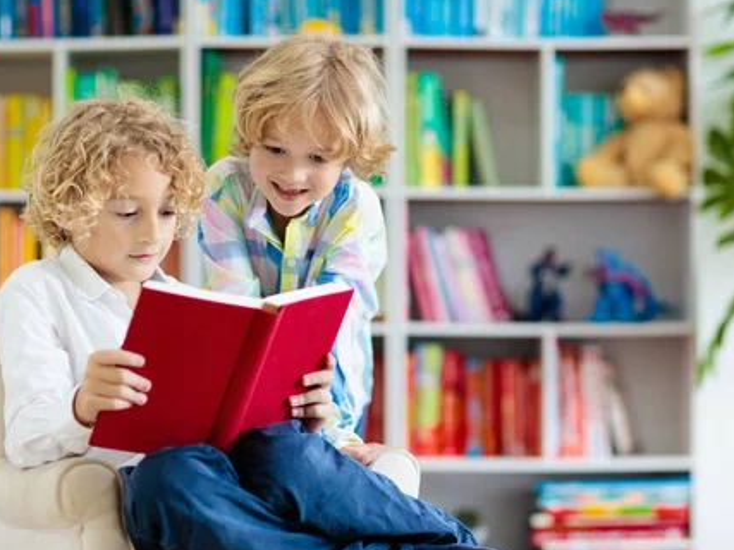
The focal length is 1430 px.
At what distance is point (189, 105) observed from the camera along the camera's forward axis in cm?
340

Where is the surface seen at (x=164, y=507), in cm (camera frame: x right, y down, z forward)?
(-23, 27, 164)

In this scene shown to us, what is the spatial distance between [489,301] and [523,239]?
24 cm

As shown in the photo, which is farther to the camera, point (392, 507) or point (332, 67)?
point (332, 67)

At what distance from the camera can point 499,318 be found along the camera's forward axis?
138 inches

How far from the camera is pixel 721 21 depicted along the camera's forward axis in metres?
3.67

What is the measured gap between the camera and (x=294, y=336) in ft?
5.61

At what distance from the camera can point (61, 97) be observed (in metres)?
3.43

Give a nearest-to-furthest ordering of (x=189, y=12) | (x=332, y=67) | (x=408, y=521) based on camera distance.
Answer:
(x=408, y=521), (x=332, y=67), (x=189, y=12)

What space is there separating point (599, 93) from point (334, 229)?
160cm

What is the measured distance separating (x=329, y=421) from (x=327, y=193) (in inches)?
15.5

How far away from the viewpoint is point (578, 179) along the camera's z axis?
3513 mm

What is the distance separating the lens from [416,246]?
11.5 ft

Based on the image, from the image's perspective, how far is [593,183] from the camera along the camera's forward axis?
3.47m

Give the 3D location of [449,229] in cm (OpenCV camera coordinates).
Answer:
(20, -11, 353)

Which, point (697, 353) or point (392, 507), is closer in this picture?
point (392, 507)

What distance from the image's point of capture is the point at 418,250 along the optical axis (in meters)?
3.49

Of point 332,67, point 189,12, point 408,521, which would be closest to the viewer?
point 408,521

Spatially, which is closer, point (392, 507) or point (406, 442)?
point (392, 507)

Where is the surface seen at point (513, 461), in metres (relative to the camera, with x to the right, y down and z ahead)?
(0.35, 0.45, 3.43)

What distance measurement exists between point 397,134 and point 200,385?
1.85 m

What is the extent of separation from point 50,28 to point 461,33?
3.27 feet

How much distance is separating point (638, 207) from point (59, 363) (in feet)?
7.14
